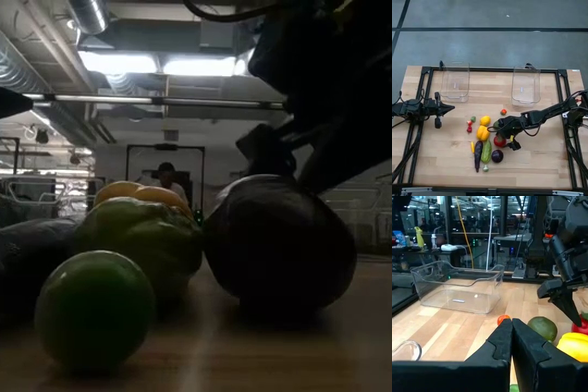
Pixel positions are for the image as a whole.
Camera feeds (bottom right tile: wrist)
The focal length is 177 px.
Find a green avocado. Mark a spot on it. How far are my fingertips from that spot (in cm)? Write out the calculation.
Where the fingertips would meet: pixel (512, 326), depth ~ 11.0 cm
Green avocado: pixel (543, 328), depth ~ 36.1 cm
Ahead = object depth - fingertip depth = 36.1 - 11.0 = 25.1 cm
Right of the fingertips ~ 8.7 cm
Down from the fingertips ~ 4.8 cm
Distance = sqrt(ahead**2 + right**2 + down**2) = sqrt(25.1**2 + 8.7**2 + 4.8**2) = 27.0 cm
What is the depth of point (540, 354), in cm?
6.3
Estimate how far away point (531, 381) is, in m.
0.071
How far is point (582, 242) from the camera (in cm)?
35.2
